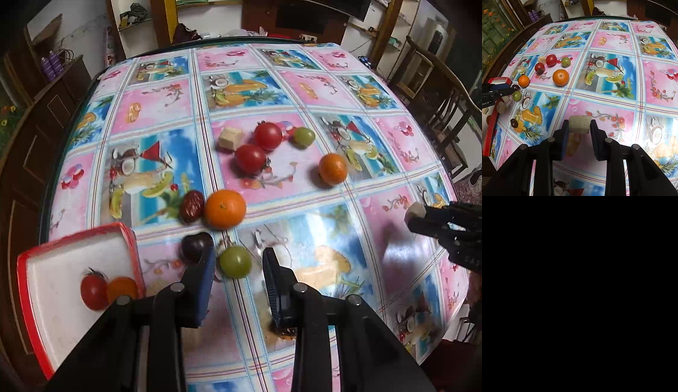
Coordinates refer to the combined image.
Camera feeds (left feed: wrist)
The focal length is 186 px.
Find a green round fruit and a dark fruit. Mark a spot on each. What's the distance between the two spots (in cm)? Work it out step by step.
Green round fruit: at (236, 262), depth: about 13.6 cm
Dark fruit: at (196, 246), depth: about 13.9 cm
Difference in the image plane: about 3.3 cm
Depth difference = 13.9 - 13.6 = 0.3 cm
Distance = sqrt(difference in the image plane^2 + depth difference^2) = sqrt(3.3^2 + 0.3^2) = 3.3 cm
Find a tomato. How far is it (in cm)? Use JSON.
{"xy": [94, 292], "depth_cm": 10.6}
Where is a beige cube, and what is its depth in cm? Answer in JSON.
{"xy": [230, 138], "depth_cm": 17.9}
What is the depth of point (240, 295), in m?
0.143
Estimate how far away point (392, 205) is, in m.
0.181
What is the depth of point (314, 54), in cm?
33.7
